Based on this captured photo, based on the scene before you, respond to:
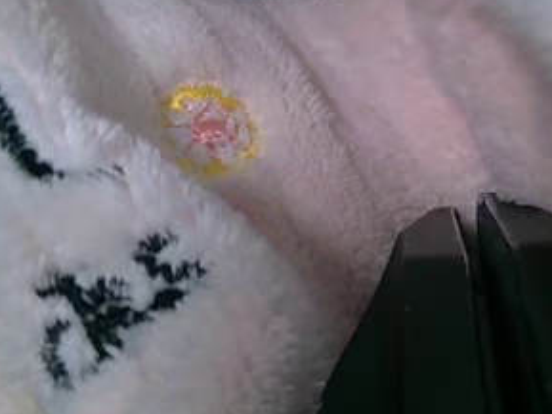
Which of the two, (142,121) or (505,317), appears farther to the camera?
(142,121)

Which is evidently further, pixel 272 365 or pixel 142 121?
pixel 142 121

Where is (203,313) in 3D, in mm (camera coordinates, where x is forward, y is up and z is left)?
(70, -10, 6)

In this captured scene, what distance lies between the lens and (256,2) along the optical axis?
0.379 feet

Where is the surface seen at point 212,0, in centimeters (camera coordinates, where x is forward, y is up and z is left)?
(11.3, 3.1, 0.9)

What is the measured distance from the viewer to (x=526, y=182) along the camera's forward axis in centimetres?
8.2

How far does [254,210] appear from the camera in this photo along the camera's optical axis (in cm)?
9.3

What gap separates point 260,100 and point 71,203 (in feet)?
0.110

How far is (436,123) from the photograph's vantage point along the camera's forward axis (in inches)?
3.82

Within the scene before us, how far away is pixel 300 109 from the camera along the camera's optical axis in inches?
4.06

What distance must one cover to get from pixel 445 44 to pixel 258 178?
30mm

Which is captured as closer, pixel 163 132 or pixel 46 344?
pixel 46 344

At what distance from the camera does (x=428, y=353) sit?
0.061m

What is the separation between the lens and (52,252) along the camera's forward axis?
2.98 inches

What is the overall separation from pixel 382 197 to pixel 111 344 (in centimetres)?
4.1

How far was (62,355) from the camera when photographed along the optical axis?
0.070 meters

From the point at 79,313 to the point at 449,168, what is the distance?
0.154 ft

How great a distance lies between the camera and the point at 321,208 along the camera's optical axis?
95mm

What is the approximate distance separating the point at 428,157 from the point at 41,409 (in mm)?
53

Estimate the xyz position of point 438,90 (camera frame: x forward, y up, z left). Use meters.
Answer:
(0.099, 0.016, -0.022)
